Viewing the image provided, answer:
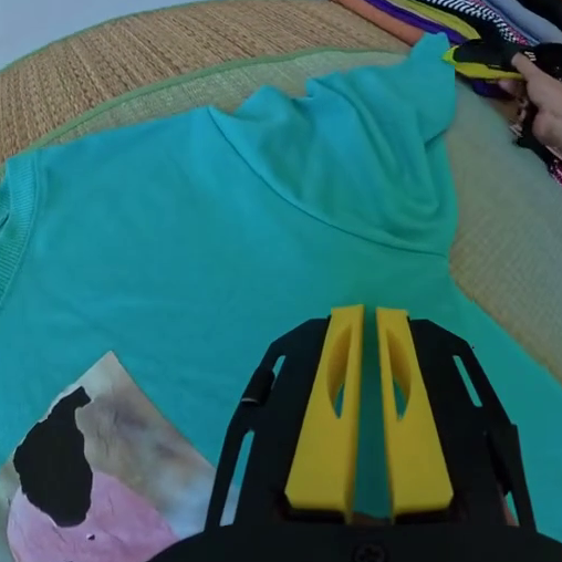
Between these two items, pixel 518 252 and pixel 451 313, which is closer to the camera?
pixel 451 313

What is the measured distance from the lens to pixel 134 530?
0.490 feet

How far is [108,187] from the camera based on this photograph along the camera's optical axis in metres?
0.25

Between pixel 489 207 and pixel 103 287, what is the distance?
40.1 centimetres

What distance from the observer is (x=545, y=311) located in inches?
10.03

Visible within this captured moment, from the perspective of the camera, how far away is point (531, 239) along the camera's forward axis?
0.30 m

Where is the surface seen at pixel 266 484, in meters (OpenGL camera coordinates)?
(-0.006, -0.046, -0.063)

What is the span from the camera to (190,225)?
0.24 m

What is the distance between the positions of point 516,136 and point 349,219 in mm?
459

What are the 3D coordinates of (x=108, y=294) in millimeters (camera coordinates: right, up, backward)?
(-126, -6, -214)

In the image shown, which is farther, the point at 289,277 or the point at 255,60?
the point at 255,60

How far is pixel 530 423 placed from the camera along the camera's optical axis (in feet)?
0.60

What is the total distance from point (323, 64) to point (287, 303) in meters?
0.38

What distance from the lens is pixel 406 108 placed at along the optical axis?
0.35 meters

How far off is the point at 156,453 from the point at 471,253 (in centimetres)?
32.1

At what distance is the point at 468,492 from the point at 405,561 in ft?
0.08

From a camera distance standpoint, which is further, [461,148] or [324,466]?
[461,148]

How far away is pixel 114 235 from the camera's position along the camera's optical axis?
23.3 cm

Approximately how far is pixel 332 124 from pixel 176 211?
185mm

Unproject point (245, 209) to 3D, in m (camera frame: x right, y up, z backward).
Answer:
(-0.030, 0.056, -0.249)

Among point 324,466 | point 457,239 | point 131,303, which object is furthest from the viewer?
point 457,239

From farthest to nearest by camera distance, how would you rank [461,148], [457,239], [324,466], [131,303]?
1. [461,148]
2. [457,239]
3. [131,303]
4. [324,466]

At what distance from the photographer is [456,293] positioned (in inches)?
9.40
